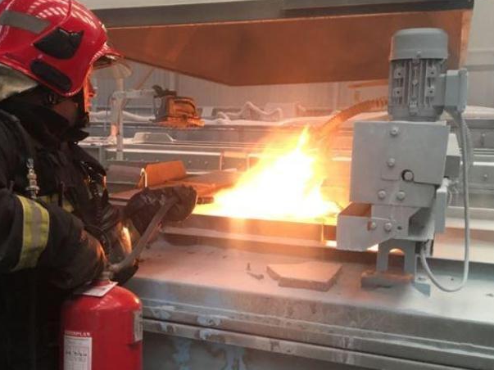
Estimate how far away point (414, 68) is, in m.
1.415
